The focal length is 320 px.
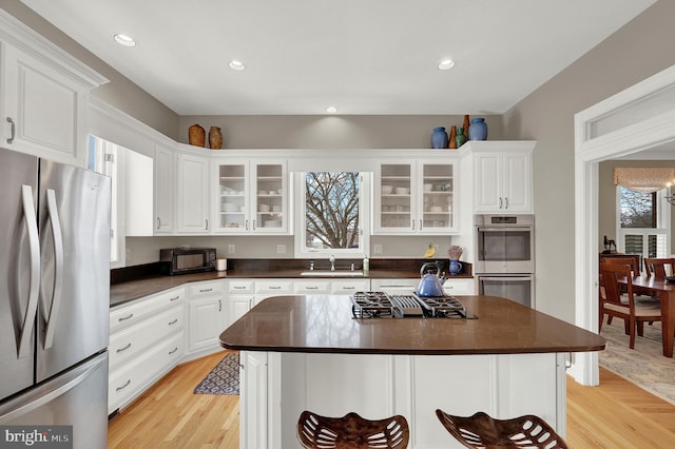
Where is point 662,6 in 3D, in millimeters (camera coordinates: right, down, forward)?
(2121, -1420, 2115)

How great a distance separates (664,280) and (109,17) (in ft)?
19.5

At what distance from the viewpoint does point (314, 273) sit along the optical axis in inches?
150

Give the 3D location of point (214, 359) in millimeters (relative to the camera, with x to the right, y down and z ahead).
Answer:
(-1294, 1428, 3418)

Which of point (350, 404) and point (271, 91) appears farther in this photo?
point (271, 91)

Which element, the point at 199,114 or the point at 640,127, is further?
the point at 199,114

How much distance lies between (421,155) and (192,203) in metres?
2.77

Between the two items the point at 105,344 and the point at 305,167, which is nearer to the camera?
the point at 105,344

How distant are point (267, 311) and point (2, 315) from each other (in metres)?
1.14

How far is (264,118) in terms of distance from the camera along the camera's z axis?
4.23 metres

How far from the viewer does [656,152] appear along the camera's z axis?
5.41m

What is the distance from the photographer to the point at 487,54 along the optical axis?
2.76 meters

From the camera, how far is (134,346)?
250 cm

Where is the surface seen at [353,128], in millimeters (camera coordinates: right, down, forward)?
(213, -1257, 4227)

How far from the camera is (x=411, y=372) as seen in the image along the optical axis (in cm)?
162

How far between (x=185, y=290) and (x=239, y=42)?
235cm

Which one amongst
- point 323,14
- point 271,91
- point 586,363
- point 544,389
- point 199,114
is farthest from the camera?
point 199,114

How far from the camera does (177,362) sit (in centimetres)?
320

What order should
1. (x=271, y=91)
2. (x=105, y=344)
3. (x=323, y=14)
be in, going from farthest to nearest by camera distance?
1. (x=271, y=91)
2. (x=323, y=14)
3. (x=105, y=344)

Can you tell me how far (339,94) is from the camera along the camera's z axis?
3561mm

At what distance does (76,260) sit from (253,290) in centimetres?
209

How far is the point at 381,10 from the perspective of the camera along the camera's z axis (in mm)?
2203

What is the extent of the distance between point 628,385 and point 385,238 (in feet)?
8.67
